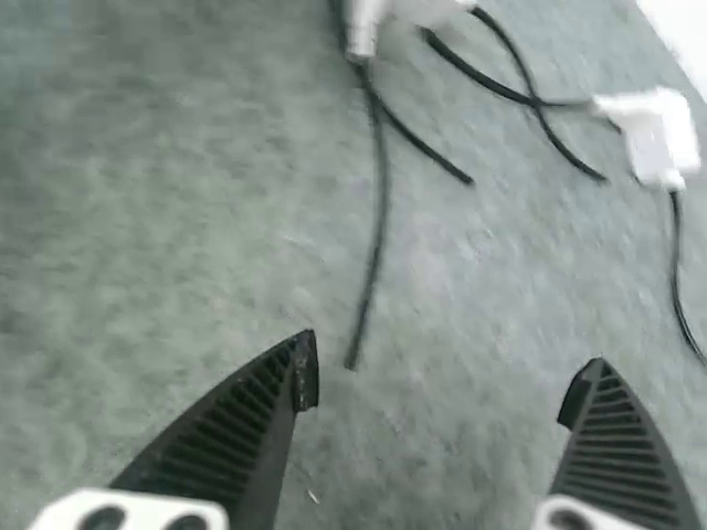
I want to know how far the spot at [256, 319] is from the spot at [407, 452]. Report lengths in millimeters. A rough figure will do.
About 72 millimeters.
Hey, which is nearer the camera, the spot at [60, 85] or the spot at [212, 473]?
The spot at [212, 473].
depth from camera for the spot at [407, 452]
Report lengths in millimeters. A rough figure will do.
About 179 millimeters.
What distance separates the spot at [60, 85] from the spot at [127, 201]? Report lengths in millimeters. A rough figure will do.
About 43 millimeters.
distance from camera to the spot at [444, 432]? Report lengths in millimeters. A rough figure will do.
About 188 millimeters.
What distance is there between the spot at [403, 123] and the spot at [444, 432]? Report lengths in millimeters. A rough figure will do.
About 132 millimeters.
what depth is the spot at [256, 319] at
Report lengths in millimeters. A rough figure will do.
About 167 millimeters.
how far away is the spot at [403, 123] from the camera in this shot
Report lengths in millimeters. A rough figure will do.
About 222 millimeters.
